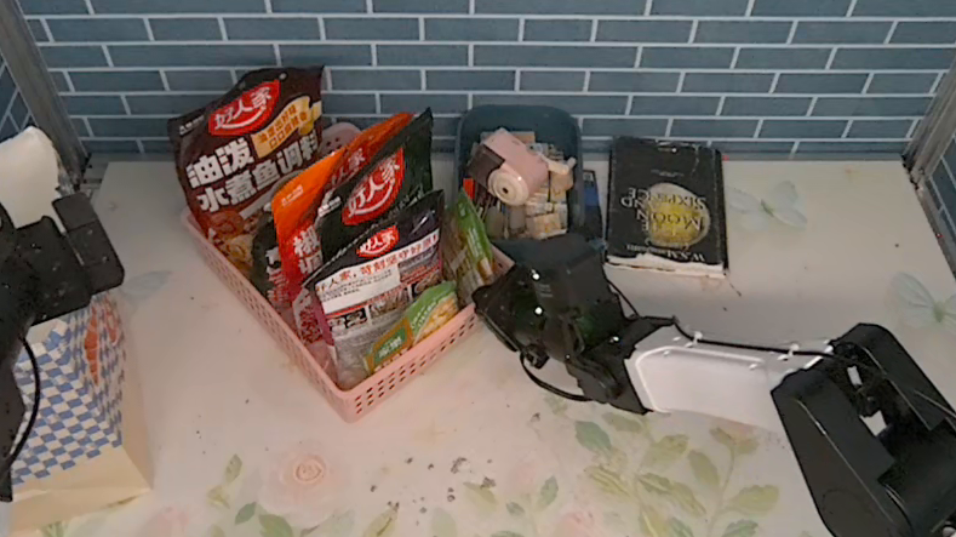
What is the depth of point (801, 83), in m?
1.19
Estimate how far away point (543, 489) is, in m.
0.93
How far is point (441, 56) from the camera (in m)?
1.14
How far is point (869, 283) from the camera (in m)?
1.11
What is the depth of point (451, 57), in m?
1.15
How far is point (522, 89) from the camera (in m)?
1.19
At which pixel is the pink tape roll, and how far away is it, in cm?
(521, 175), 111.3 cm
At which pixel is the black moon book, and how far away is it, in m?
(665, 198), 1.168 m
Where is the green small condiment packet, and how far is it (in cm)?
(422, 312), 93.2 cm
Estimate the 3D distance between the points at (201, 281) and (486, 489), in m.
0.44
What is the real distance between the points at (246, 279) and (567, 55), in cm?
49.3
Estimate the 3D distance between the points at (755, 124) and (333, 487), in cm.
74.8
